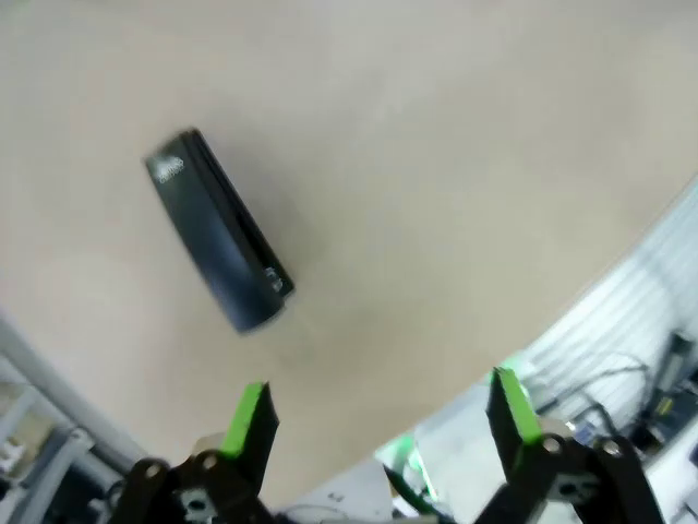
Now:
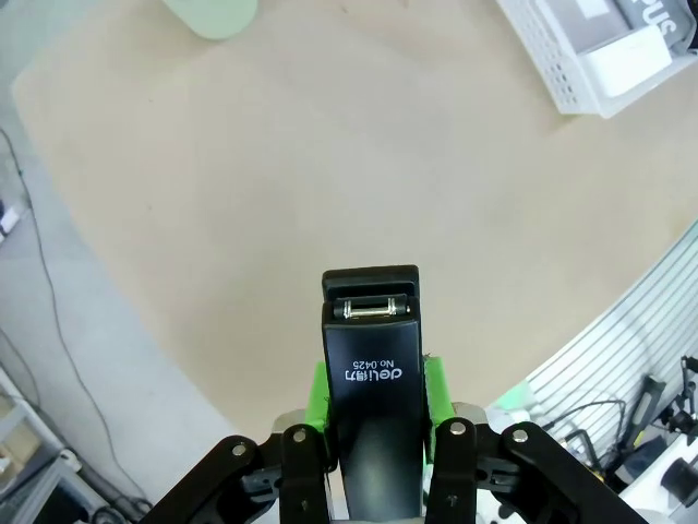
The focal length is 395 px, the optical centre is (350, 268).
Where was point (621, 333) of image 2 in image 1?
[641, 282]
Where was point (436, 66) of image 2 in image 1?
out of view
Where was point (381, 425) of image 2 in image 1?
moved
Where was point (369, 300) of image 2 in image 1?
moved
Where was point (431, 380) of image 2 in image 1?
on the gripper
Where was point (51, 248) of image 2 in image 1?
hidden
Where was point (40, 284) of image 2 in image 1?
hidden
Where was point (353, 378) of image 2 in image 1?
moved
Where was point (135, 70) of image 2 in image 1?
out of view
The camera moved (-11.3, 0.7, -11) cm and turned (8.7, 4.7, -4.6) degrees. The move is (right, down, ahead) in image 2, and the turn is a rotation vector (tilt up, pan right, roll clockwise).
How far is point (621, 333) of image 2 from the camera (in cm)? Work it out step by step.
Match in image 1: (641, 282)
Lens distortion: too large to triangulate
Estimated depth ≈ 58.3 cm
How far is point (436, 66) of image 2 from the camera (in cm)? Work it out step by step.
Match in image 1: out of view, so can't triangulate
Estimated depth ≈ 33.0 cm
